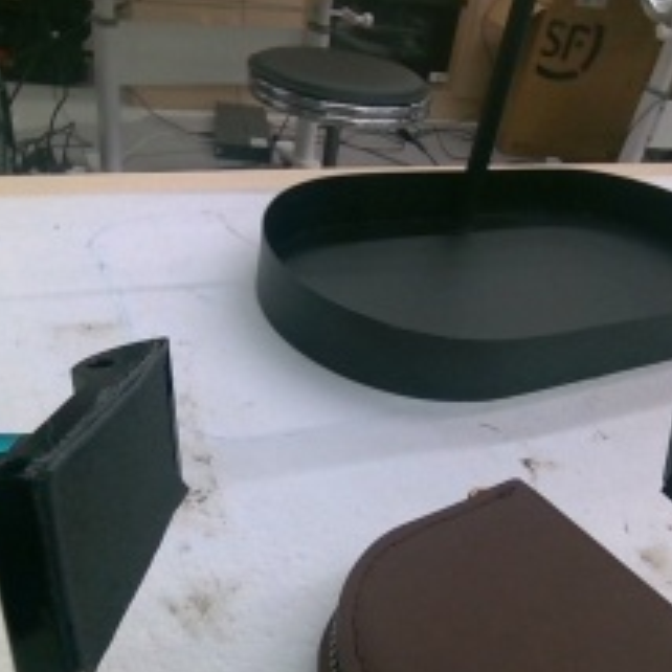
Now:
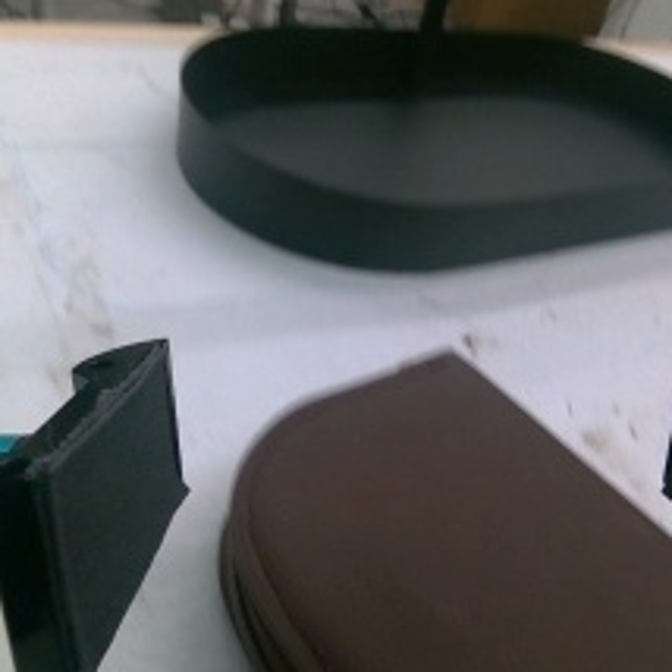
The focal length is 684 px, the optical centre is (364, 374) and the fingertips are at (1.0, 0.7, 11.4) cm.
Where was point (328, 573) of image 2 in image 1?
out of view
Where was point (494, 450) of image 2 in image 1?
[562, 573]
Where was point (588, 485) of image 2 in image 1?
[647, 598]
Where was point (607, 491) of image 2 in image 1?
[665, 605]
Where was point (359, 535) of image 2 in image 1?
[449, 654]
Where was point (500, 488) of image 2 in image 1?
[570, 608]
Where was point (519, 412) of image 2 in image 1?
[580, 532]
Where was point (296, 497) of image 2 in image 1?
[392, 620]
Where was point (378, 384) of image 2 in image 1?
[454, 512]
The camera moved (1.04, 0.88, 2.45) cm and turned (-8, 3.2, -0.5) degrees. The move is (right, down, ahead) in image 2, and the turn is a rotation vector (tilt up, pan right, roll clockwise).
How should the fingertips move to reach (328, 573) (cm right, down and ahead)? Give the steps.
In image 1: out of view, so can't triangulate
Depth by eye ≈ 12.4 cm
Right of the camera = (x − centre x) × depth ÷ focal length = (328 − 364) × 12.4 ÷ 684 = -0.7 cm
Down from the camera = (y − centre y) × depth ÷ focal length = (573 − 374) × 12.4 ÷ 684 = 3.6 cm
From the fingertips = (right, down, depth) − fingertips = (-0.7, 3.6, 12.4) − (1.0, 0.7, 11.4) = (-1.7, 2.9, 1.0) cm
Between the fingers? no
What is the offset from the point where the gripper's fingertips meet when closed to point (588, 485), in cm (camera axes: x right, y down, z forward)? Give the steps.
In image 1: (647, 598)
Lens distortion: small, but the shift is too small to rely on once the turn is undone
Depth by eye ≈ 15.2 cm
Right of the camera = (x − centre x) × depth ÷ focal length = (588 − 364) × 15.2 ÷ 684 = 5.0 cm
Down from the camera = (y − centre y) × depth ÷ focal length = (485 − 374) × 15.2 ÷ 684 = 2.5 cm
From the fingertips = (right, down, depth) − fingertips = (5.0, 2.5, 15.2) − (1.0, 0.7, 11.4) = (4.0, 1.8, 3.8) cm
Between the fingers? no
